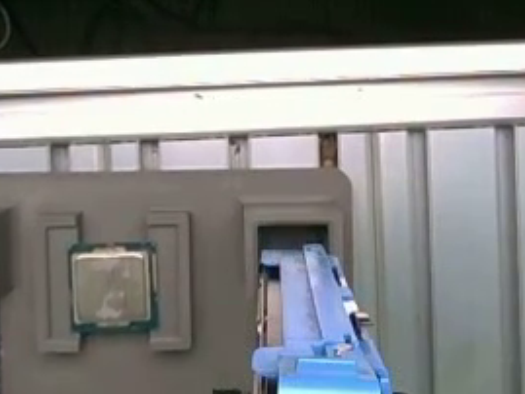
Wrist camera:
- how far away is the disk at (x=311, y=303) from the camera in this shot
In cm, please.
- 19.6 cm from the camera.
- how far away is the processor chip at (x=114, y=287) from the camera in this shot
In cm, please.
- 32.6 cm from the camera.
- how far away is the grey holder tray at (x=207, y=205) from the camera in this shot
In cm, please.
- 33.8 cm from the camera.
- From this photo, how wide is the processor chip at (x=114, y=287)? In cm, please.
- 3.5 cm wide.
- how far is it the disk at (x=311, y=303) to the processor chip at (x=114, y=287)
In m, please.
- Best guess: 0.153 m.
